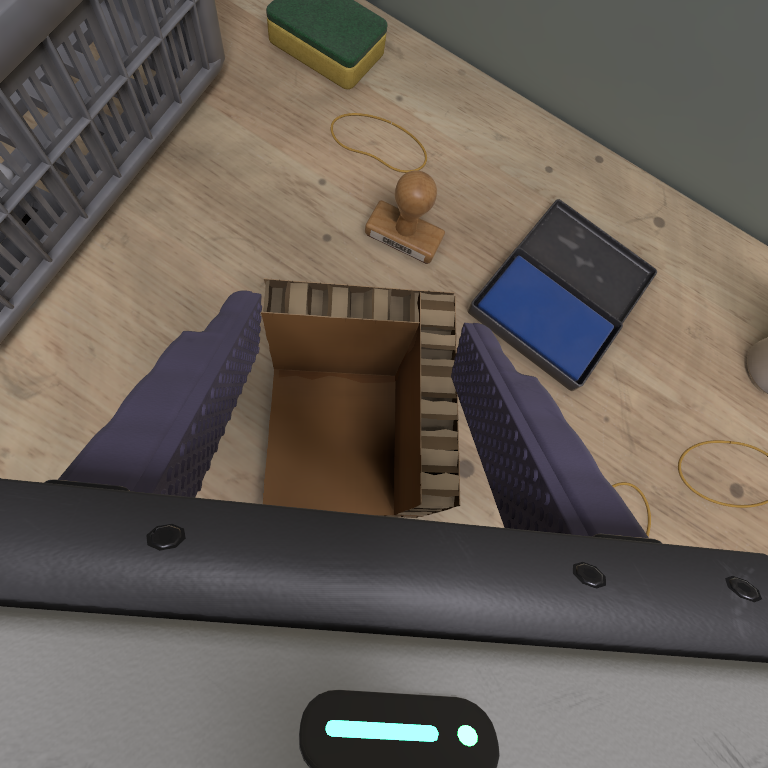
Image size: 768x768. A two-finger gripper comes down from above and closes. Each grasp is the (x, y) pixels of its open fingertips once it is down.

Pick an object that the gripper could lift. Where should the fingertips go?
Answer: [[370, 182], [456, 227]]

